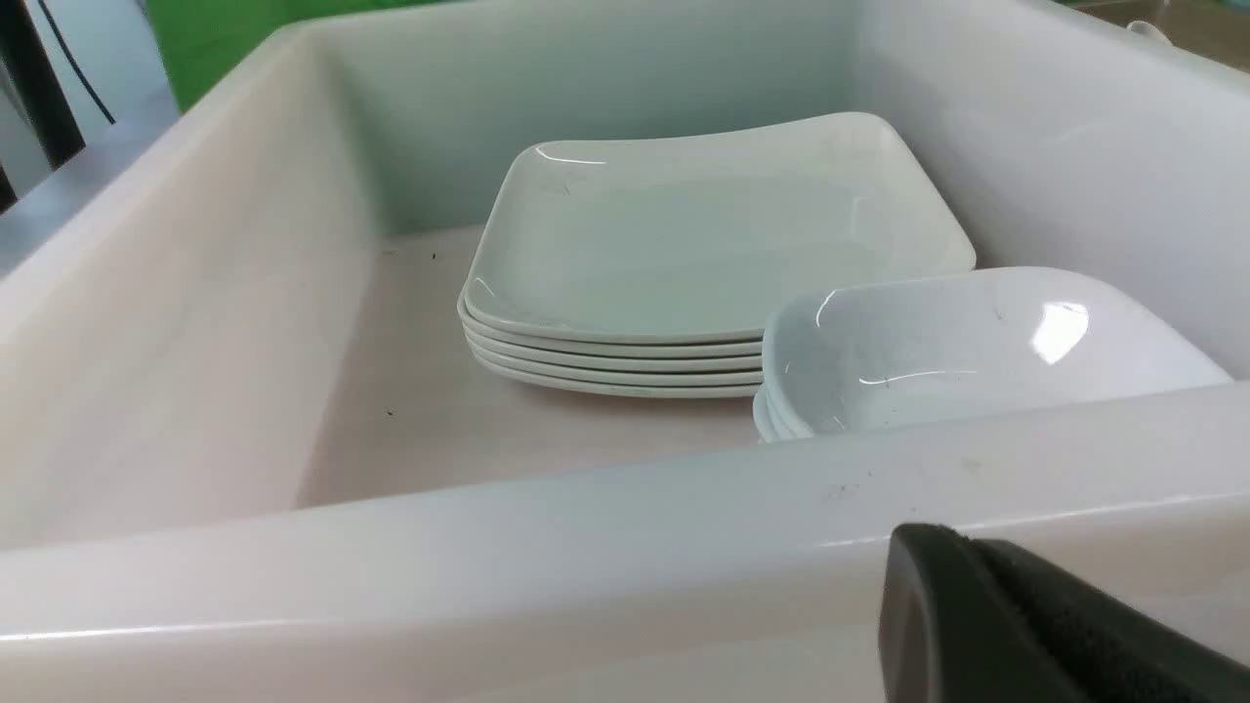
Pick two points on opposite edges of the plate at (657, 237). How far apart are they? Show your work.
Physical size ≈ 24.1 cm
Opposite edges: (475, 258), (949, 211)
Size in the image = √((949 - 475)² + (258 - 211)²) = 476 px
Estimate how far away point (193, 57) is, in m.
0.599
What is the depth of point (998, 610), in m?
0.091
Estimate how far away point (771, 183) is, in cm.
52.0
